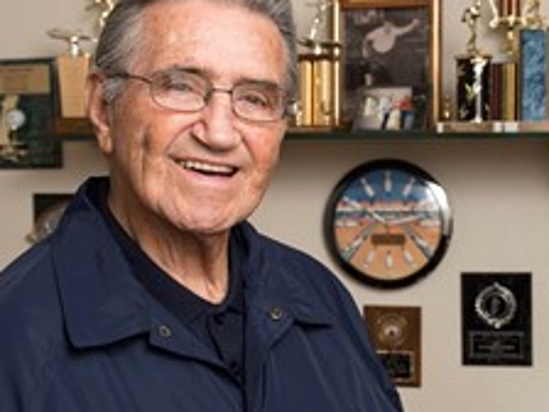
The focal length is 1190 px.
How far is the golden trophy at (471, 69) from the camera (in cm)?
242.0
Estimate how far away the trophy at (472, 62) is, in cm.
242.0
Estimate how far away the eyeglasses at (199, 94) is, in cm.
105.8
